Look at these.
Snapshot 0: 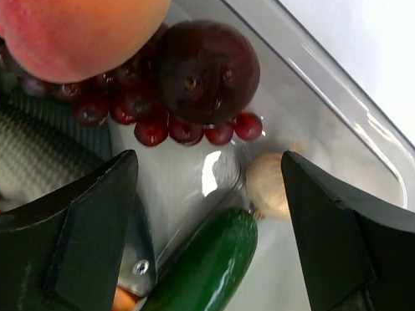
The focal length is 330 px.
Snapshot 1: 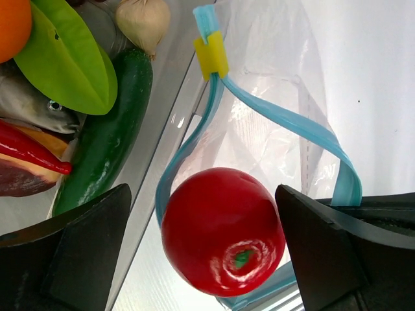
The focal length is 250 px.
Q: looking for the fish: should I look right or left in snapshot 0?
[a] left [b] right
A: a
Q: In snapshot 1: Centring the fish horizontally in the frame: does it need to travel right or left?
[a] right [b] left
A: a
